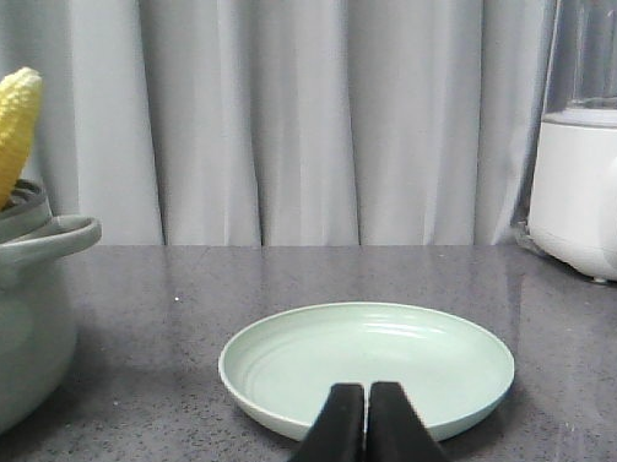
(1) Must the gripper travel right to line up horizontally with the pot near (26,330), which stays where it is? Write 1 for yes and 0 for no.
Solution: 0
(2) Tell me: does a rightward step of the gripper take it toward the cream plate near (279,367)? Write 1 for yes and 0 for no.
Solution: 0
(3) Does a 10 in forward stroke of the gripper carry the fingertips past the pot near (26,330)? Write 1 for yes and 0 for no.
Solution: 1
